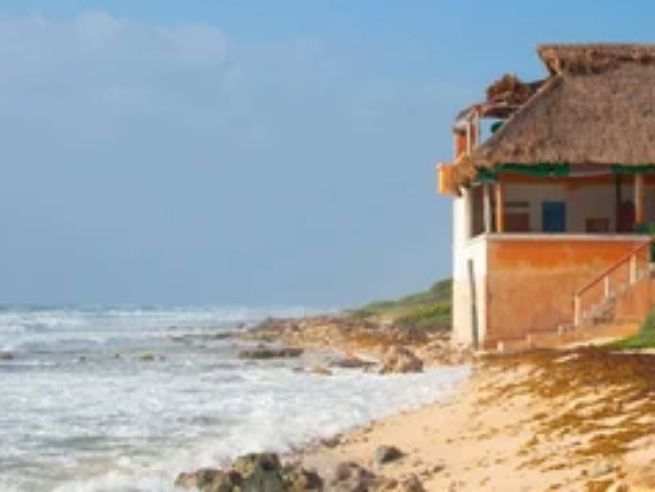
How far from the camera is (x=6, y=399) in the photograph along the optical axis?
23235 millimetres

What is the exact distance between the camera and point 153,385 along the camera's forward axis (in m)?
26.1

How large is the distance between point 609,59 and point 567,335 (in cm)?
910

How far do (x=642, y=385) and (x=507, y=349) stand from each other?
42.3 feet

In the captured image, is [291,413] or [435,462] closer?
[435,462]

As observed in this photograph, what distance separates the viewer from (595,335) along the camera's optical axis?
27.1 metres

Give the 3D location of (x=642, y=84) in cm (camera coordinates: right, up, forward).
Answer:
(797, 411, 3270)

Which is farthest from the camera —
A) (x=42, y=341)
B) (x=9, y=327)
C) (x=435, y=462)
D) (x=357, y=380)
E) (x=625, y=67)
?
(x=9, y=327)

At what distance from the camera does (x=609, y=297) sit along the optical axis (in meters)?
27.6

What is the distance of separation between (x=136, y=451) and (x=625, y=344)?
11.3 meters

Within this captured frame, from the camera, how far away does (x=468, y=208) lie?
33737 mm

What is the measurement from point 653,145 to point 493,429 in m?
17.5

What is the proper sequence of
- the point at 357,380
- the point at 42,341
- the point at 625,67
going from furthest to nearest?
1. the point at 42,341
2. the point at 625,67
3. the point at 357,380

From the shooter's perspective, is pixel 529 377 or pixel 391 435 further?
pixel 529 377

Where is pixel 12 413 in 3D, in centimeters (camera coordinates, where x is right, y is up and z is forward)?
(-474, -255, 2052)

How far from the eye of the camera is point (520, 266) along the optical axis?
1141 inches

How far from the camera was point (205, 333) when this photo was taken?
60.4 m

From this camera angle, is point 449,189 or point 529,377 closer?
point 529,377

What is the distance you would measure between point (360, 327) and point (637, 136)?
24846mm

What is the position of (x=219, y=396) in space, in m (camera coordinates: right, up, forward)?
(-1.86, -2.64, 23.18)

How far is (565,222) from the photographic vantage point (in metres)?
33.6

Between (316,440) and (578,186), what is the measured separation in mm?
18283

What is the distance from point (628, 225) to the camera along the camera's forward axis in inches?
1311
